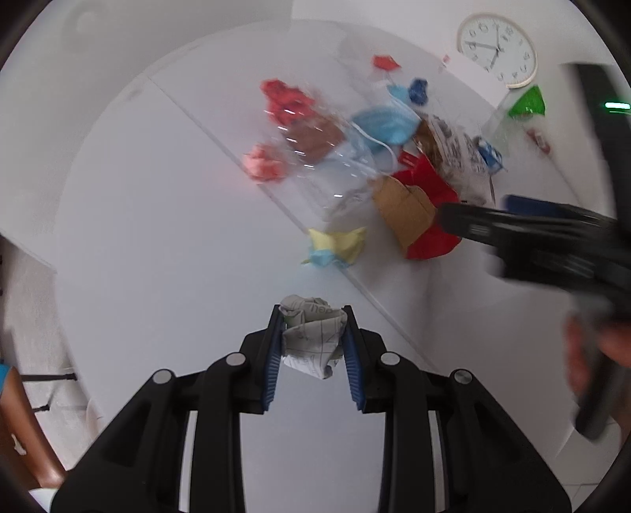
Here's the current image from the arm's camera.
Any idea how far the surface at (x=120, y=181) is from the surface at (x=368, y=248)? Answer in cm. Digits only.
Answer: 26.1
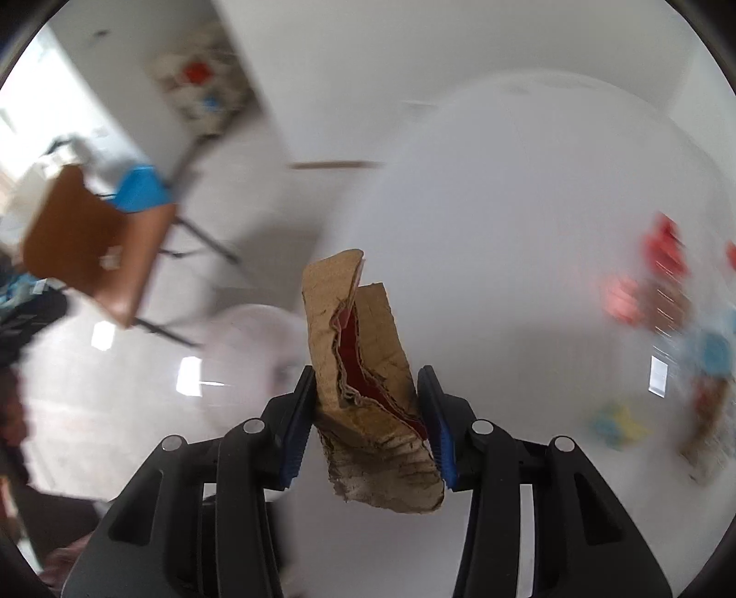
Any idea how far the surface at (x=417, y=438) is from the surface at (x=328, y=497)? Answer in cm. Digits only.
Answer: 13.1
